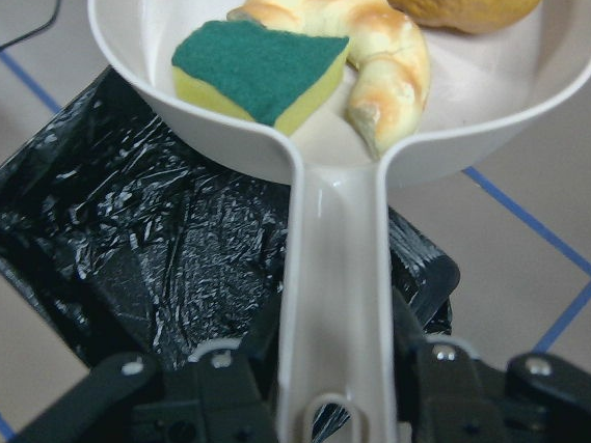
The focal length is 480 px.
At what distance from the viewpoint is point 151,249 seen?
1.228 ft

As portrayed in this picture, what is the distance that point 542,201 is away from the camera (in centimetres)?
48.7

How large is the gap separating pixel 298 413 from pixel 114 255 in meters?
0.28

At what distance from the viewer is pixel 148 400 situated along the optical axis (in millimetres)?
100

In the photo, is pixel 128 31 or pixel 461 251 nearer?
pixel 128 31

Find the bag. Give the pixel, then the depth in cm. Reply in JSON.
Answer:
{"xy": [144, 242], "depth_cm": 37.6}

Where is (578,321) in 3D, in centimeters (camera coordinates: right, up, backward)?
(26.1, -9.2, -44.3)

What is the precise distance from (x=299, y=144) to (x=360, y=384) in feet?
0.35

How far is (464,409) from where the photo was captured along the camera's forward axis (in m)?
0.09

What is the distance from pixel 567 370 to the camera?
0.330ft

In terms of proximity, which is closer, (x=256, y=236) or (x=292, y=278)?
(x=292, y=278)

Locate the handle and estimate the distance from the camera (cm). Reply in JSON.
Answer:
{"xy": [336, 284], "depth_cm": 14.5}

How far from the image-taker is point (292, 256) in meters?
0.14

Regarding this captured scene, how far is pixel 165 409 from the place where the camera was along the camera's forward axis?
9.7cm

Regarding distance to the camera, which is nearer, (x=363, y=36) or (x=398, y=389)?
(x=398, y=389)

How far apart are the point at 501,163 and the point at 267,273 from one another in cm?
28.9

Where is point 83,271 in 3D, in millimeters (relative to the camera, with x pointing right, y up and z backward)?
(-161, -38, -365)

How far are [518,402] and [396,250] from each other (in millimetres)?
231

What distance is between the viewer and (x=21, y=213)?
371 millimetres
